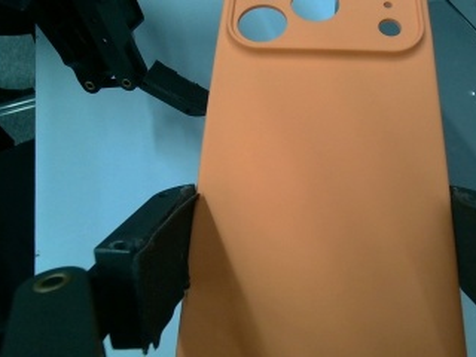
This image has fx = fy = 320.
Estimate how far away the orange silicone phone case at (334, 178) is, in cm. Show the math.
True size ≈ 6.4 cm
Opposite edges: (200, 178), (446, 178)
Size in pixels = 446 − 200 = 246 px
Depth = focal length × true size ÷ size in pixels = 320 × 6.4 ÷ 246 = 8.3 cm
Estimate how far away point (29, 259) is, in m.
0.261
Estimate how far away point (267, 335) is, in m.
0.075
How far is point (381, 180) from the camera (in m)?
0.082
